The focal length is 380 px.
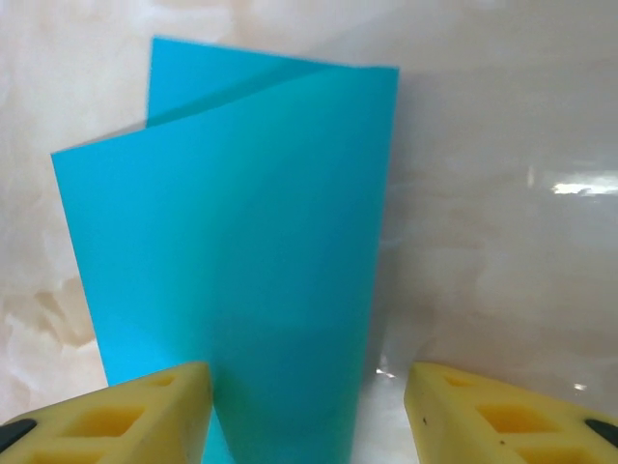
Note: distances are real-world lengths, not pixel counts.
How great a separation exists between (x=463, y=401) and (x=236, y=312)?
0.060 meters

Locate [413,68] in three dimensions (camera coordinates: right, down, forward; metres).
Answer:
(0.022, -0.036, 0.080)

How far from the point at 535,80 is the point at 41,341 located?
0.576ft

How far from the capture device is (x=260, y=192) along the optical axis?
95mm

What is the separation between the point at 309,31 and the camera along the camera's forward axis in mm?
86

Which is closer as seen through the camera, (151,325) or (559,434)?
(559,434)

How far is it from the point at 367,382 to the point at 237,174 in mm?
63

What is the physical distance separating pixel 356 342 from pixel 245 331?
3.0 centimetres

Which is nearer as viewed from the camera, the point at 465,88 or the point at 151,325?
the point at 465,88

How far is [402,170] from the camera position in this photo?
0.280 feet

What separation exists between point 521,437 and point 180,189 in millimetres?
93

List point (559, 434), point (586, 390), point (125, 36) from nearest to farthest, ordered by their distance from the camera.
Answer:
point (559, 434) → point (586, 390) → point (125, 36)

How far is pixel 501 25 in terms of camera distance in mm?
74

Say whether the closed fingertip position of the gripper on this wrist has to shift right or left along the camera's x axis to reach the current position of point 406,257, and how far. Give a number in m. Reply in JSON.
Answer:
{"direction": "right", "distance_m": 0.022}

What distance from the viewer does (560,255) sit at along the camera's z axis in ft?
0.257

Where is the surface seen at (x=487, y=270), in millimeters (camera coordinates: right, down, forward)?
(39, 8, 84)

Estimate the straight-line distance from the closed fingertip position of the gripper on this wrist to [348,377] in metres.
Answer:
0.011

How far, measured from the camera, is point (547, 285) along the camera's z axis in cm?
8.0

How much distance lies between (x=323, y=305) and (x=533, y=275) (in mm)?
47

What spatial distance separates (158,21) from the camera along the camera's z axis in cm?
9.8

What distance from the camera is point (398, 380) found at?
9.6 centimetres

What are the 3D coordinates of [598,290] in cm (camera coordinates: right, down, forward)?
(5.9, 1.1, 7.7)

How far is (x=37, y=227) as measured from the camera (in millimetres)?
129

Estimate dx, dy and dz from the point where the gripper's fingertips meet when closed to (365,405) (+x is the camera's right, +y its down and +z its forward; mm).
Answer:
(14, 10, 7)

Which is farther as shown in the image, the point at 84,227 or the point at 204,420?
the point at 84,227

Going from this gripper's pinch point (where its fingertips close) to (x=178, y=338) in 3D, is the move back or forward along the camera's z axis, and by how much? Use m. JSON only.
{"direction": "forward", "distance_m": 0.021}

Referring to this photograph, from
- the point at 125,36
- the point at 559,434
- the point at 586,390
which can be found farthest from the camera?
the point at 125,36
